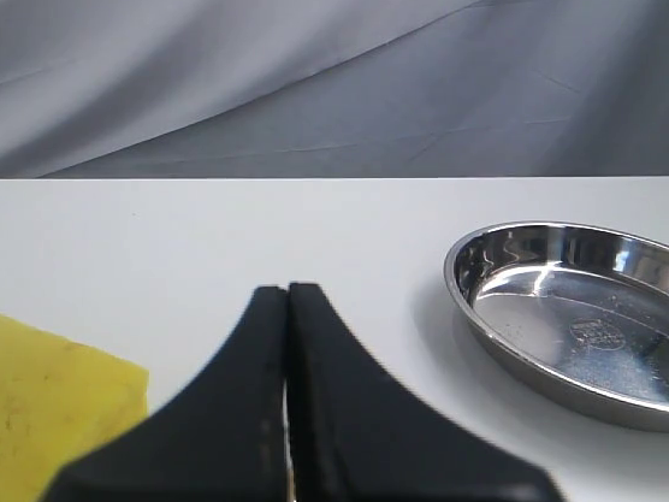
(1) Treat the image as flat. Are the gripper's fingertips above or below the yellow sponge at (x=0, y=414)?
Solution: Above.
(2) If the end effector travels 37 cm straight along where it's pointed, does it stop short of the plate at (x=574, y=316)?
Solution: No.
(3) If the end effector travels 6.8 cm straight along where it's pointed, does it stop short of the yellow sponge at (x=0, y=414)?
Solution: Yes.
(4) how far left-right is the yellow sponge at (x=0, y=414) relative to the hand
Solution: 13.4 cm to the left.
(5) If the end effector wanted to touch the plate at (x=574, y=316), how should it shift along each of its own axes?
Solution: 21.7 cm to the right, 17.1 cm down, 28.6 cm forward.
